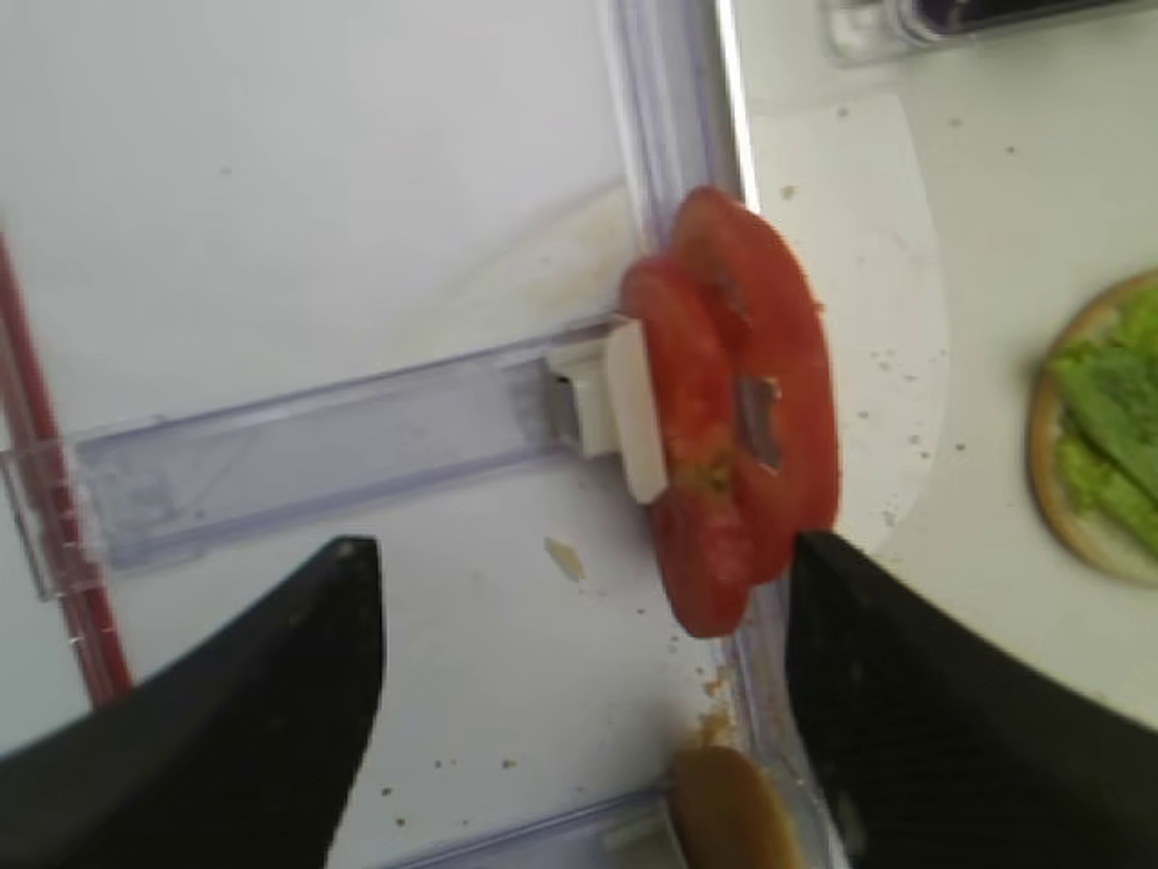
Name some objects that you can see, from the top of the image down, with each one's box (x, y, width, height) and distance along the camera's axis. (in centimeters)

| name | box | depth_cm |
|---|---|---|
| red tomato slice | [669, 188, 171, 393] | 18.3 |
| red tomato slice | [622, 259, 133, 378] | 19.7 |
| round bread bun | [1028, 270, 130, 317] | 25.1 |
| round bread bun | [671, 746, 134, 123] | 20.5 |

